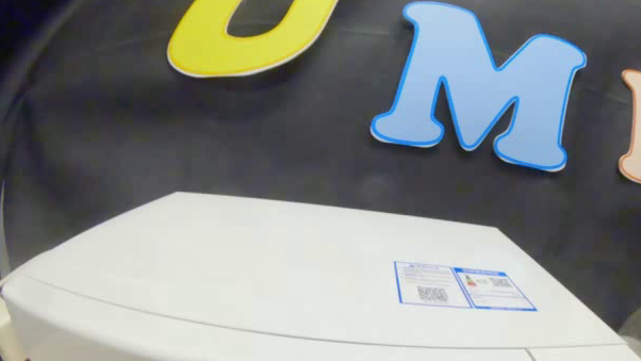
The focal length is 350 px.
1. Depth to the surface at 207,92, please. Give it in cm. Digits only.
55.5
2. Report the depth value at the surface at 495,243. Give it in cm. Digits only.
28.9
3. Which of the surface at 317,231 and the surface at 431,197 is the camera farther from?
surface at 431,197
4. The surface at 317,231 to the surface at 207,92, how far? Give it in cm. Digits only.
40.5
